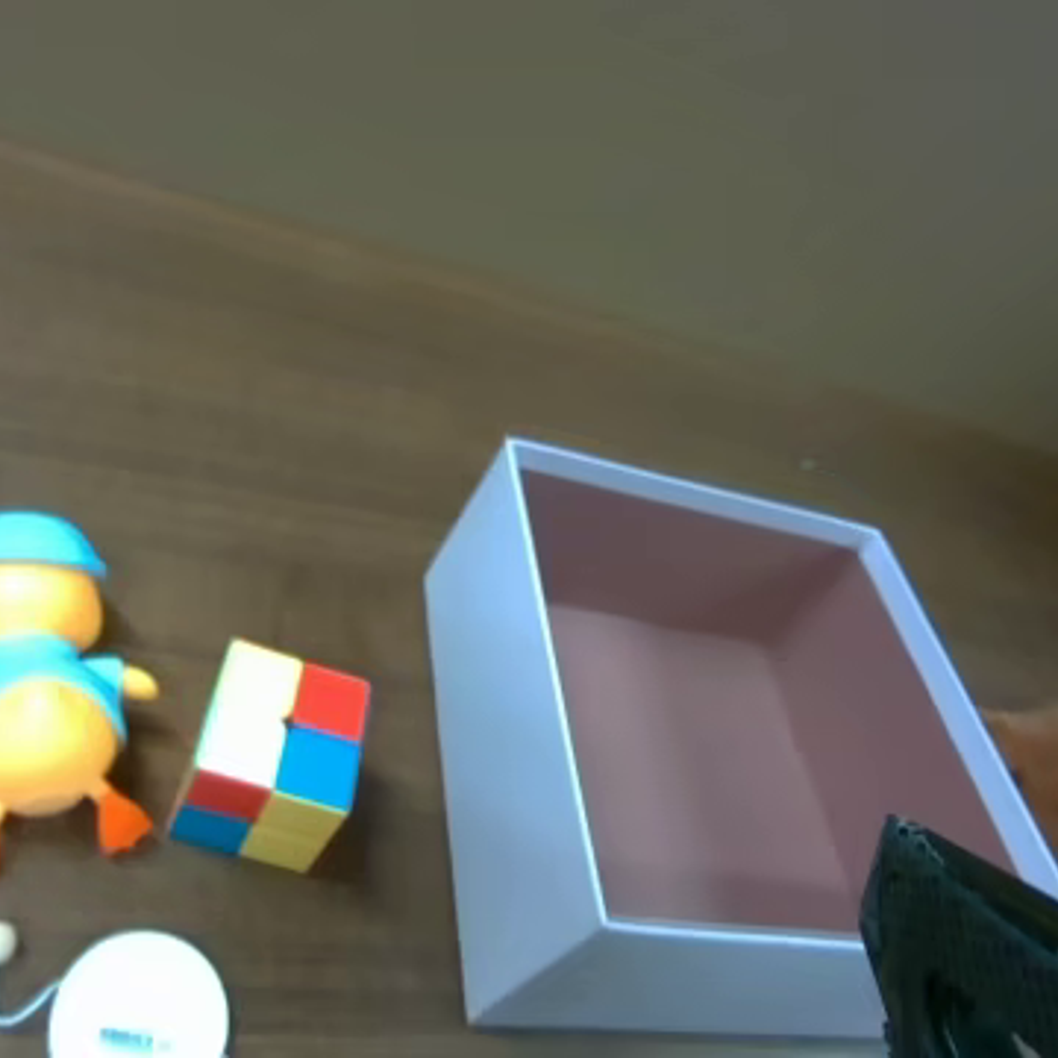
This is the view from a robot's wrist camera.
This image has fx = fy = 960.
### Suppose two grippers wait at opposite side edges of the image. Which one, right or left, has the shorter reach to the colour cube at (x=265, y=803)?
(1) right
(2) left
(2)

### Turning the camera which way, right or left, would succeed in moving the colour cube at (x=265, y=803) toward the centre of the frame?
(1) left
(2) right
(1)

